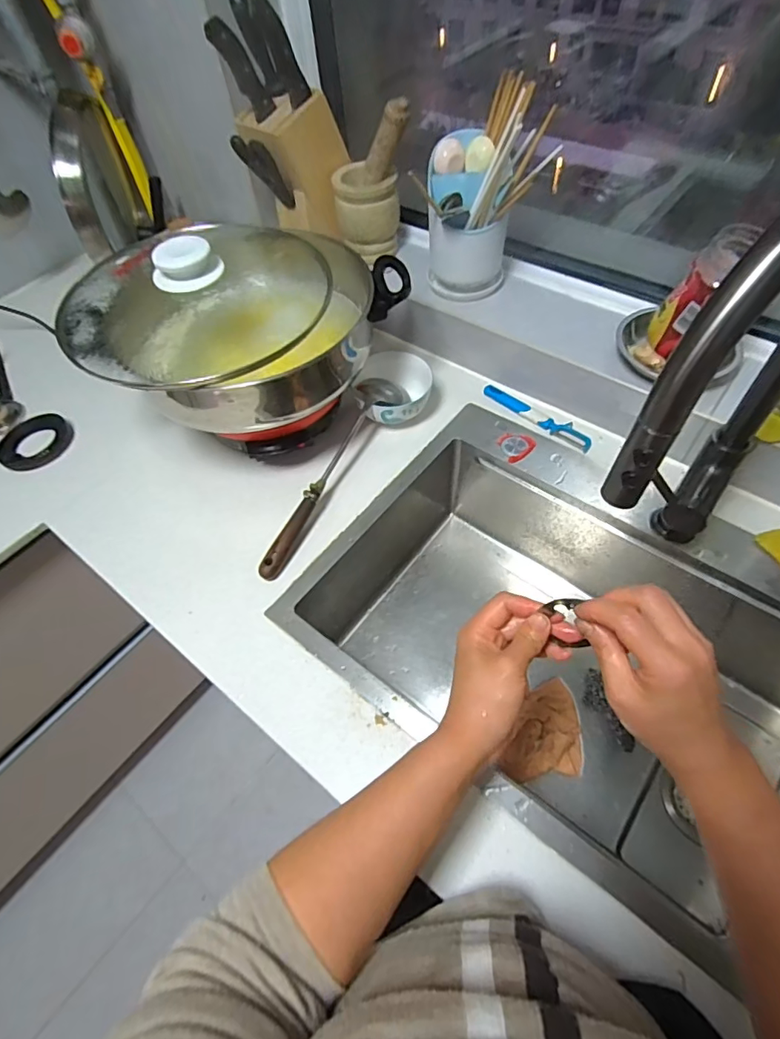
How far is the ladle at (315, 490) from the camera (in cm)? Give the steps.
Edges: (395, 384), (258, 574)
Actual span: about 32.5 cm
Span in the image = sqrt((395 - 258)^2 + (574 - 384)^2) = 234 px
Focal length: about 510 px
Depth = focal length * actual span / span in the image = 510 * 32.5 / 234 = 70.8 cm
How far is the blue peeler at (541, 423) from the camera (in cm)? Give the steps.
Edges: (483, 389), (591, 444)
Actual span: about 18.5 cm
Span in the image = sqrt((591 - 483)^2 + (444 - 389)^2) = 121 px
Depth = focal length * actual span / span in the image = 510 * 18.5 / 121 = 78.0 cm
